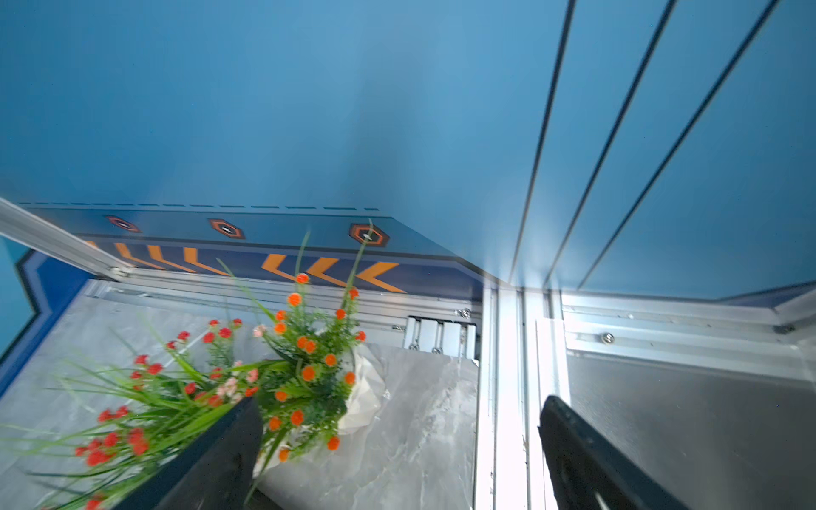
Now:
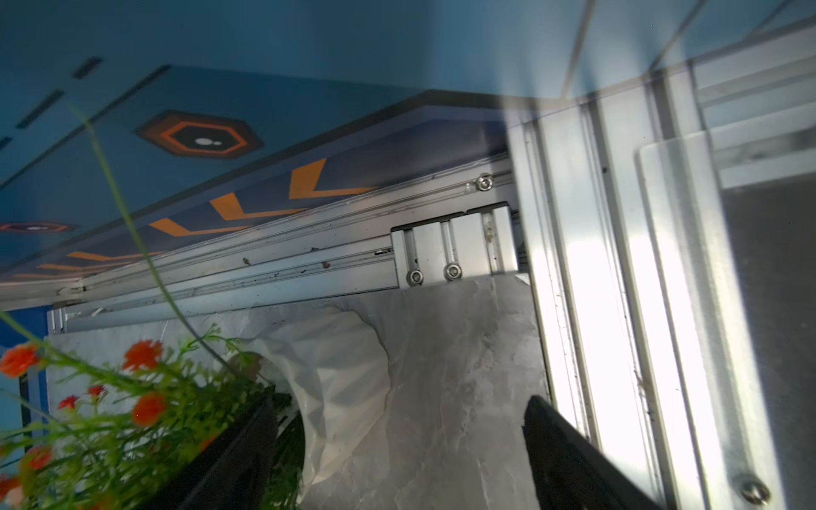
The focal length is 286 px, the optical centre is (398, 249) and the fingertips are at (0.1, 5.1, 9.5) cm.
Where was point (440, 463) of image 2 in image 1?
[397, 469]
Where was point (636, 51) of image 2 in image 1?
[537, 277]
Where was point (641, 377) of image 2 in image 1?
[525, 439]
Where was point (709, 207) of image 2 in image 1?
[562, 355]
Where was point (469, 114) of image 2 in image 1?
[470, 273]
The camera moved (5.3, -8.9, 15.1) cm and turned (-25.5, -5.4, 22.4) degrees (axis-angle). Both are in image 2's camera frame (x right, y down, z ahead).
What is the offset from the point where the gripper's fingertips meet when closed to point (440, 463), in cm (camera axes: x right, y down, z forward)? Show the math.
Match in image 1: (397, 469)
Lens distortion: small
Corrected for the turn = (397, 469) rotated by (25.5, 5.4, -22.4) degrees = (469, 297)
Disparity in y = 297 - 463 = -166 px
Pixels from centre = 297 - 249 = 48 px
Depth = (focal length · move down - pixels from centre · move ahead) / disparity = (286 · (-8.9) - 48 · 15.1) / (-166) = (-2545.4 - 724.8) / (-166) = -3270.2 / (-166) = 19.7 cm
Right of the camera ≈ 2.9 cm
Down from the camera ≈ 13.7 cm
From the fingertips = (right, down, depth) - fingertips = (2.9, 13.7, 19.7) - (0.1, 5.1, 9.5) = (2.8, 8.6, 10.2) cm
Between the fingers? no
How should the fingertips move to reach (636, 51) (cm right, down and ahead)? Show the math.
Match in image 1: (537, 277)
Lens distortion: small
Corrected for the turn = (537, 277) rotated by (25.5, 5.4, -22.4) degrees = (562, 74)
Disparity in x = 562 - 636 = -74 px
Pixels from centre = 562 - 398 = 164 px
Depth = (focal length · move right - pixels from centre · move ahead) / disparity = (286 · 5.3 - 164 · 15.1) / (-74) = (1515.8 - 2476.4) / (-74) = -960.6 / (-74) = 13.0 cm
Right of the camera ≈ 10.8 cm
Down from the camera ≈ -8.4 cm
From the fingertips = (right, down, depth) - fingertips = (10.8, -8.4, 13.0) - (0.1, 5.1, 9.5) = (10.7, -13.5, 3.5) cm
Between the fingers? no
